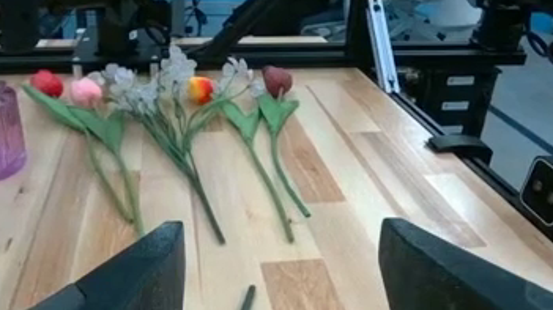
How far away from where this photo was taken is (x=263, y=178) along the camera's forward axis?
473 mm

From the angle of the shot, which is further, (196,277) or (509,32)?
(509,32)

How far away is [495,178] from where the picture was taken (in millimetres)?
499

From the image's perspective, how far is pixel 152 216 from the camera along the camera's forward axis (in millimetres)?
410

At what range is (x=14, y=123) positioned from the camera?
444 millimetres

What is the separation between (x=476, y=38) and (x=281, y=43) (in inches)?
12.99

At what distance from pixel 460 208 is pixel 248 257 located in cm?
19.8

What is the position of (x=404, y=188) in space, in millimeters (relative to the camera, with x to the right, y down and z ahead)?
(115, 30, 475)

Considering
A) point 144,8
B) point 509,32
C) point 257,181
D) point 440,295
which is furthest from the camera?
point 509,32

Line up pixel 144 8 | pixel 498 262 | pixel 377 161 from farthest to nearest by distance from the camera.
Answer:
pixel 144 8 > pixel 377 161 > pixel 498 262

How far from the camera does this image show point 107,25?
0.694 metres

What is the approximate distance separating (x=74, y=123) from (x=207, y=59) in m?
0.262

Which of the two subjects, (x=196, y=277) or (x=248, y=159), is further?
(x=248, y=159)

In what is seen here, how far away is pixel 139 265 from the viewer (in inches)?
3.17

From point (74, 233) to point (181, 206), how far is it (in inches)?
3.48

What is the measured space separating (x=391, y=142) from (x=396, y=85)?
17.5 centimetres

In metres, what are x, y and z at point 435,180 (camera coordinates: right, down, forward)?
(0.149, 0.024, 0.491)

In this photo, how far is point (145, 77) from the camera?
0.704 metres

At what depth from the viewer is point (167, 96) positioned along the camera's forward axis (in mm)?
599

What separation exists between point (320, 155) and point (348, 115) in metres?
0.120

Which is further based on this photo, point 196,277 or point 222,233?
point 222,233

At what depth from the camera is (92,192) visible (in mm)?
433

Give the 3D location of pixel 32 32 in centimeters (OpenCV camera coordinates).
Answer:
(-18.2, -9.2, 36.7)
